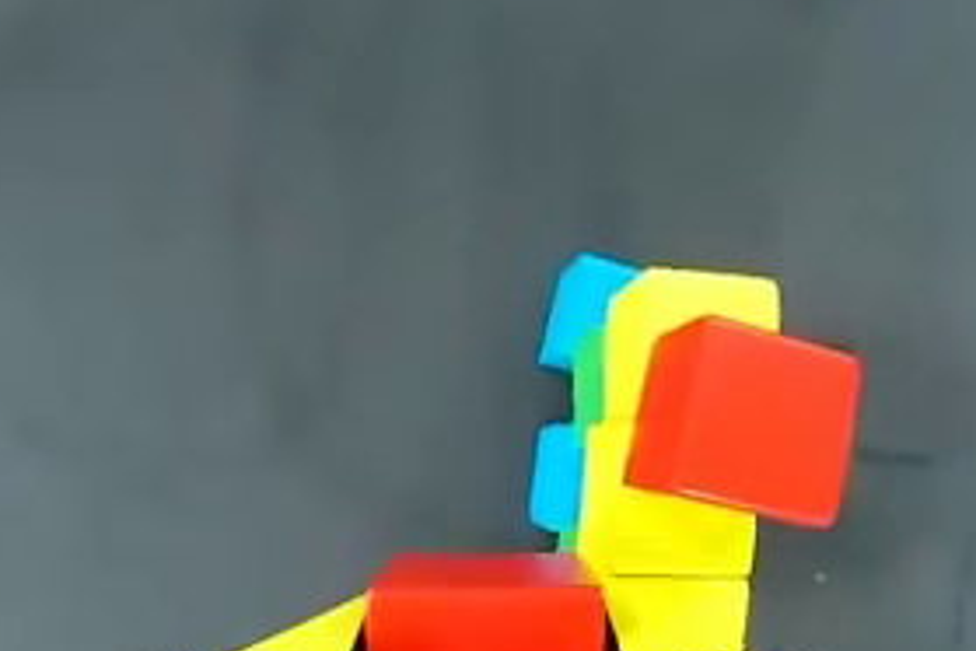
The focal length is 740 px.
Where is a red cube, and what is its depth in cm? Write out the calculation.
Position in the image: (750, 407)
Edge pixels: (729, 504), (768, 334)
Span in pixels = √((768 − 729)² + (504 − 334)²) = 174 px
Physical span ≈ 2.8 cm
Distance = focal length × physical span ÷ span in pixels = 740 × 2.8 ÷ 174 = 11.9 cm
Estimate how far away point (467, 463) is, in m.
0.223
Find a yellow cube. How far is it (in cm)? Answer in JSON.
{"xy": [666, 295], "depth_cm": 14.5}
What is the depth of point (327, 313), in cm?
22.5
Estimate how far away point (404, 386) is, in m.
0.225
